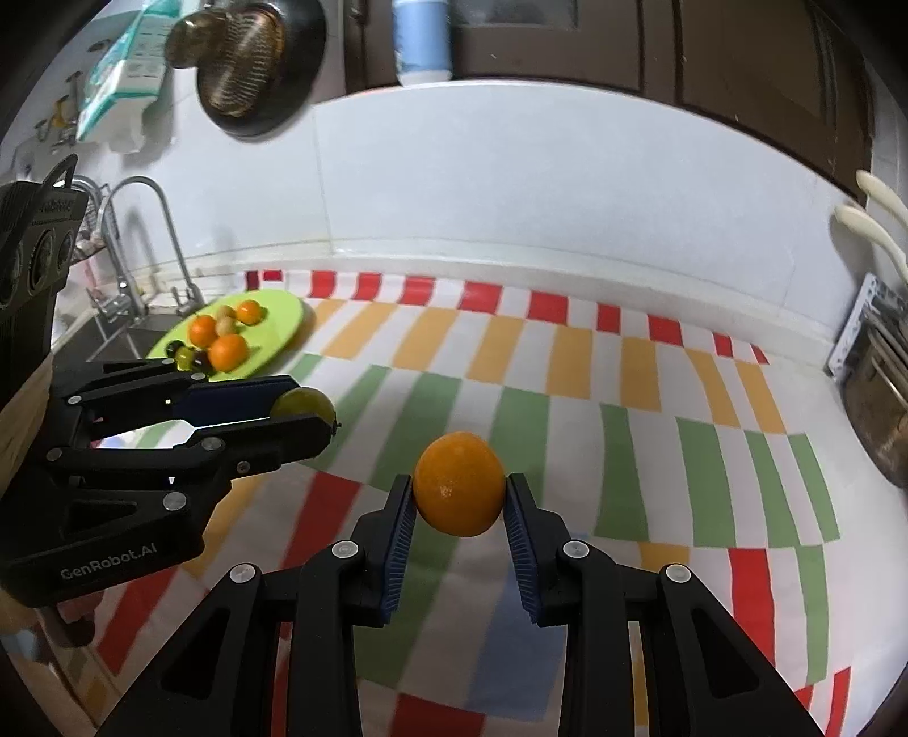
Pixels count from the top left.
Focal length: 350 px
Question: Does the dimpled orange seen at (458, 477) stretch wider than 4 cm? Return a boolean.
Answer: false

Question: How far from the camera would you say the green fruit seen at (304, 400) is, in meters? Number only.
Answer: 0.133

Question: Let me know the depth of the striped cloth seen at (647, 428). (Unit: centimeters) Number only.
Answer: 23.9

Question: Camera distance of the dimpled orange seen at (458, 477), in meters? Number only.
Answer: 0.107

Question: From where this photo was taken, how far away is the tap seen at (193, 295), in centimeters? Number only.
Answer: 40.1

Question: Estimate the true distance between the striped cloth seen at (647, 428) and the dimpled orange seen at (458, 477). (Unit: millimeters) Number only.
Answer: 195

